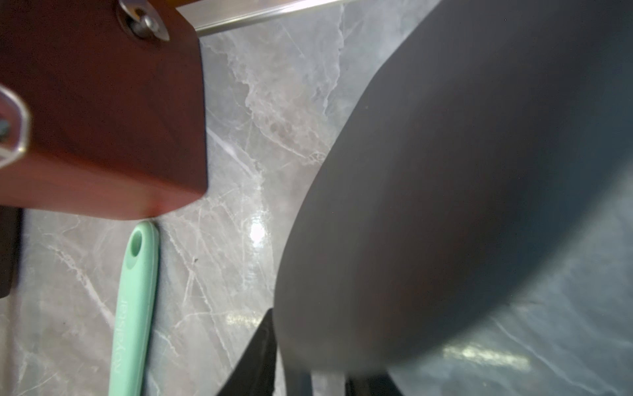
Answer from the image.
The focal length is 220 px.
Input: Sideways, where's the green handle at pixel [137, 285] compared to the fingertips?
a. right: 9.2 centimeters
b. left: 9.2 centimeters
Output: b. left: 9.2 centimeters
